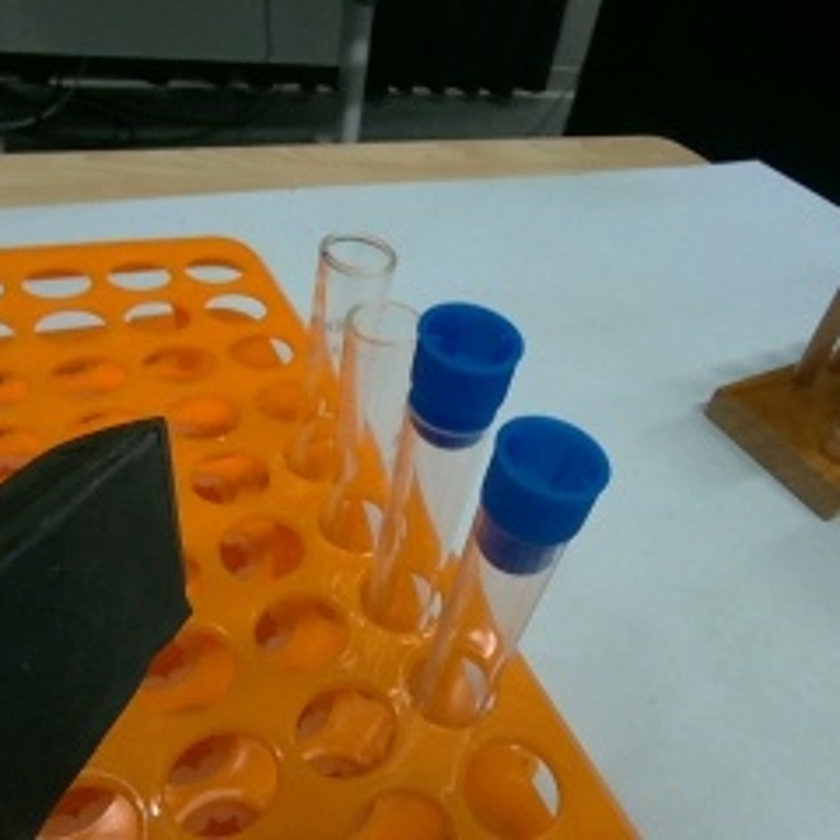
For my lab report, what is the width of the blue cap at pixel (470, 344)?
1.4 cm.

Before I go further, how long is the blue cap at pixel (470, 344)?
2.1 cm.

Between the blue cap at pixel (470, 344) and the blue-capped tube at pixel (544, 484), how far is it?
2.9 cm.

